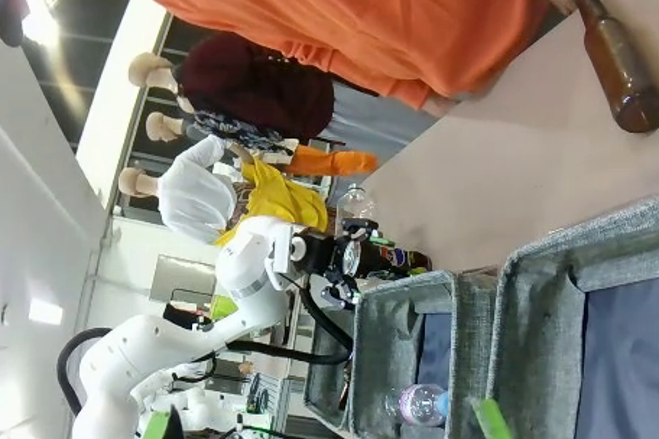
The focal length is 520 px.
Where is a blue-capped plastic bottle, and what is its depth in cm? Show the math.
Pixel: (419, 405)
Opposite edges: (416, 384), (416, 425)
Size in the image = 425 - 384 = 41 px
Real size: about 5.3 cm
Distance from the camera = focal length * real size / size in the image = 520 * 5.3 / 41 = 67.2 cm
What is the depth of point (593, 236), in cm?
35.9
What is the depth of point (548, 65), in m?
0.56
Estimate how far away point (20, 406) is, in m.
3.70
